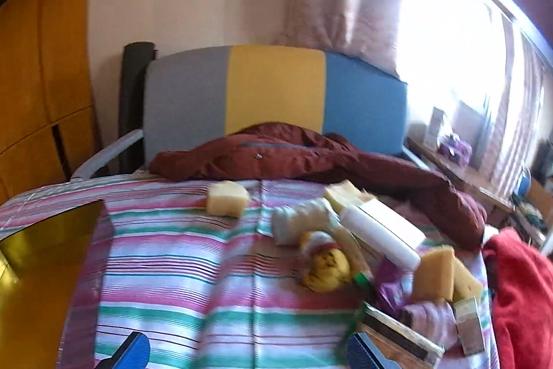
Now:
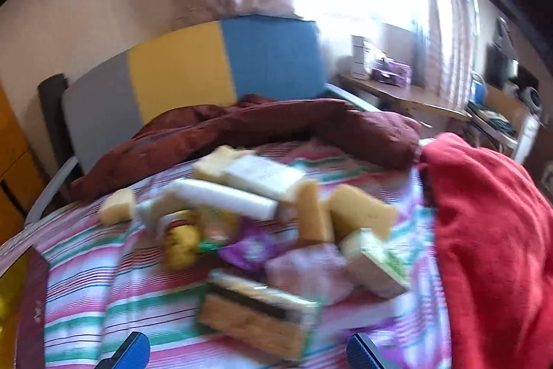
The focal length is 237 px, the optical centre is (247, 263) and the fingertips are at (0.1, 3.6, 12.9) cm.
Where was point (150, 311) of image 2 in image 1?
[280, 328]
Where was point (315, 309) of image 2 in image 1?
[442, 354]
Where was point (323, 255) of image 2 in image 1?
[446, 311]
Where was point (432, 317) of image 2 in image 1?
out of view
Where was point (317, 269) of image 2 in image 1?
[442, 322]
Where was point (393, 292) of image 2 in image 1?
[474, 350]
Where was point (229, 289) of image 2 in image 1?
[386, 325]
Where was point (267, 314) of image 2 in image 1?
[411, 353]
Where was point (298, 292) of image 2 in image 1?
[429, 338]
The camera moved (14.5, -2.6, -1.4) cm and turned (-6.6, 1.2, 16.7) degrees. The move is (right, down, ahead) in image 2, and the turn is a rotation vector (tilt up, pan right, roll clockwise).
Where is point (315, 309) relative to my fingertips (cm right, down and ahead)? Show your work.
Match in image 1: (442, 354)
Lens distortion: too large to triangulate
Estimated depth: about 18.2 cm
Right of the camera: about 5.4 cm
Down from the camera: about 3.7 cm
From the fingertips = (right, down, depth) - fingertips = (5.4, 3.7, 18.2) - (0.1, 3.6, 12.9) = (5.3, 0.1, 5.3) cm
Between the fingers? no
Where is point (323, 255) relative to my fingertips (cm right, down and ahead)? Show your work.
Match in image 1: (446, 311)
Lens distortion: too large to triangulate
Estimated depth: about 20.3 cm
Right of the camera: about 6.8 cm
Down from the camera: about -0.8 cm
From the fingertips = (right, down, depth) - fingertips = (6.8, -0.8, 20.3) - (0.1, 3.6, 12.9) = (6.7, -4.4, 7.4) cm
Between the fingers? no
